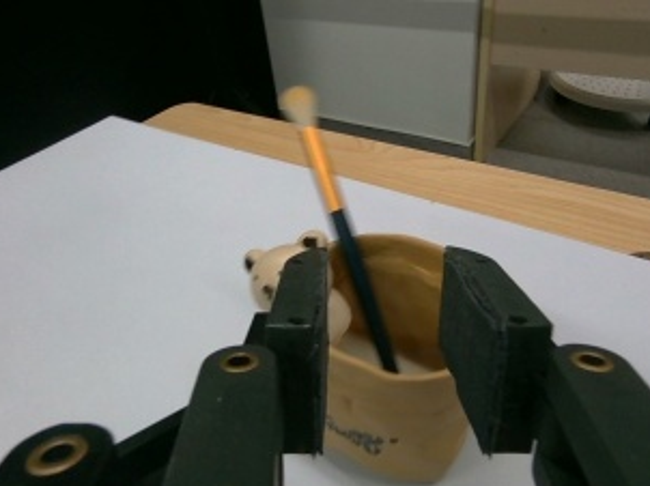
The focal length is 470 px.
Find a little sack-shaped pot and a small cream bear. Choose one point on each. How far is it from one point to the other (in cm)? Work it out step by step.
Little sack-shaped pot: at (394, 413), depth ≈ 15.3 cm
Small cream bear: at (265, 263), depth ≈ 15.1 cm
Difference across the image ≈ 6.5 cm
Depth difference = 15.3 − 15.1 = 0.2 cm
Straight-line distance = √(difference across the image² + depth difference²) = √(6.5² + 0.2²) = 6.5 cm
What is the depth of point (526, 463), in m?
0.19
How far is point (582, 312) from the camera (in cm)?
24.6
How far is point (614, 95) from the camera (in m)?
1.53
